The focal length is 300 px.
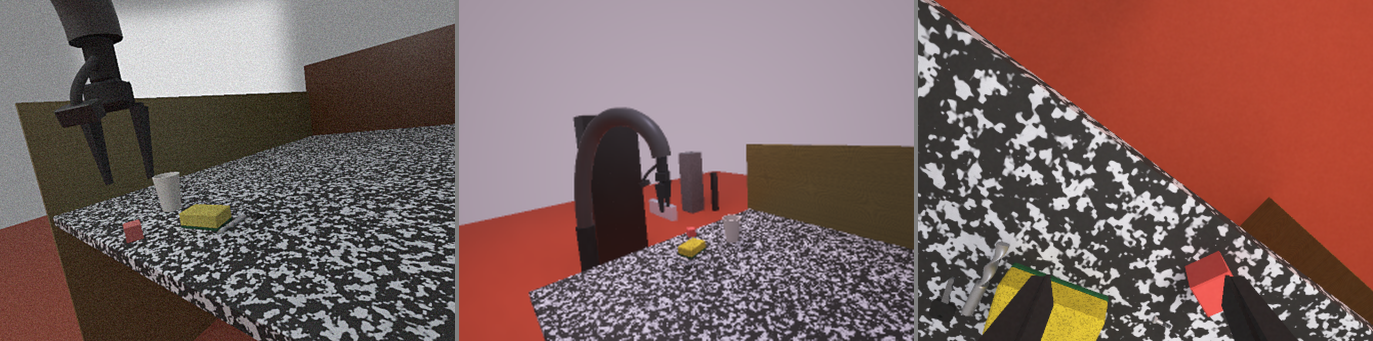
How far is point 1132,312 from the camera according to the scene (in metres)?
0.285

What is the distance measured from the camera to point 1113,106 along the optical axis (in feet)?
3.293

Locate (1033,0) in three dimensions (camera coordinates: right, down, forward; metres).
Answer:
(-0.336, -0.504, 0.917)

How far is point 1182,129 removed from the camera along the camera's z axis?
1.028 metres

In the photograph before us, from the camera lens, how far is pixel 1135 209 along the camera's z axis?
25.4 cm

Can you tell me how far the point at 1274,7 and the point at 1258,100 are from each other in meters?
0.262

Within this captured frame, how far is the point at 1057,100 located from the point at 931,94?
0.319 feet

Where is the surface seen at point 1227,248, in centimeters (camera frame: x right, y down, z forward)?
(7.3, 7.0, 26.6)

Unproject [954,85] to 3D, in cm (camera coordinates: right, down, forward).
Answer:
(-14.5, -6.4, 22.5)

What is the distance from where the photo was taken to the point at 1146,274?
0.895 ft

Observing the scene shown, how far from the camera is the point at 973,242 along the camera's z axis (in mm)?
262

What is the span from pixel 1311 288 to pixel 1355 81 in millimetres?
955

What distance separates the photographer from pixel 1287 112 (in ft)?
3.338

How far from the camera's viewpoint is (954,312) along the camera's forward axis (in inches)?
11.08

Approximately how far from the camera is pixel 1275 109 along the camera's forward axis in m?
1.015
